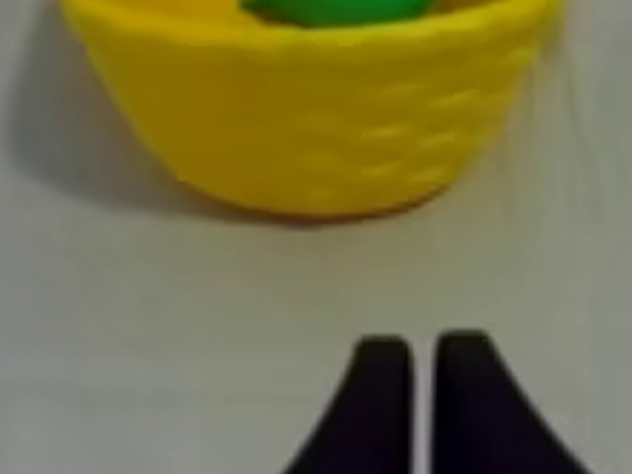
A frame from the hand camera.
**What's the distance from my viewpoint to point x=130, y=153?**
50.5 centimetres.

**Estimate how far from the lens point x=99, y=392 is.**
42.8 centimetres.

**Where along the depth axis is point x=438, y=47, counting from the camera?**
37.5 centimetres.

